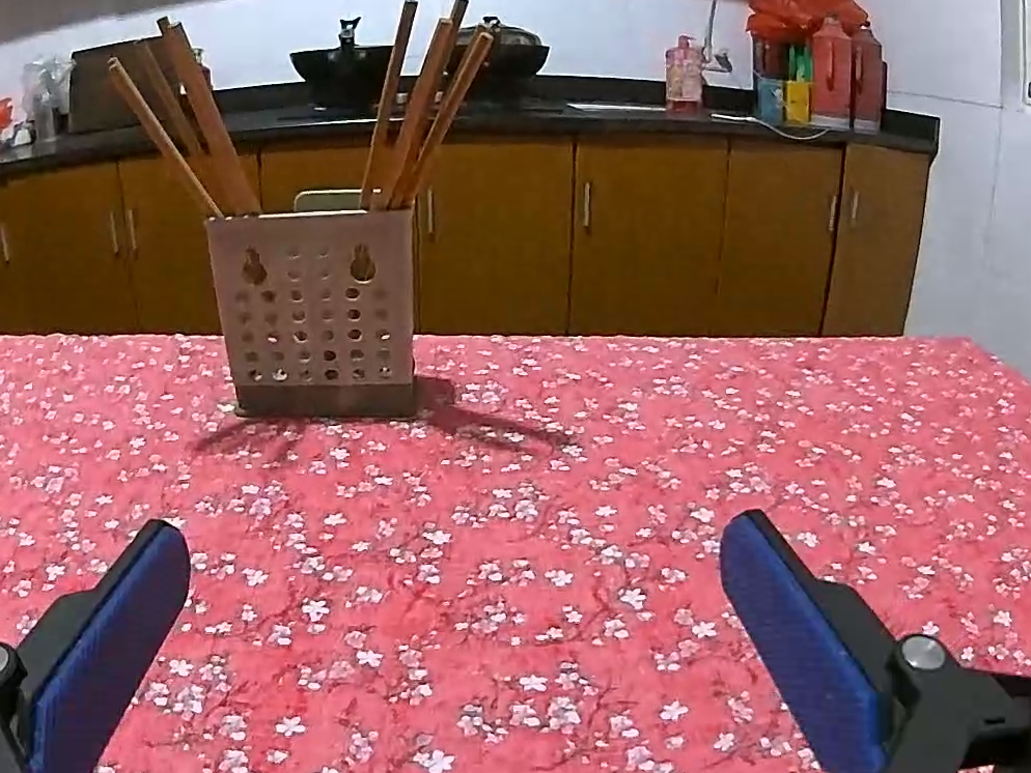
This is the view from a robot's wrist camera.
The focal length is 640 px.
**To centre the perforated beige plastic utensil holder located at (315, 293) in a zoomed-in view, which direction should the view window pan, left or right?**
left

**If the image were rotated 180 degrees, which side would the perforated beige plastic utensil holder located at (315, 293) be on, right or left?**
right

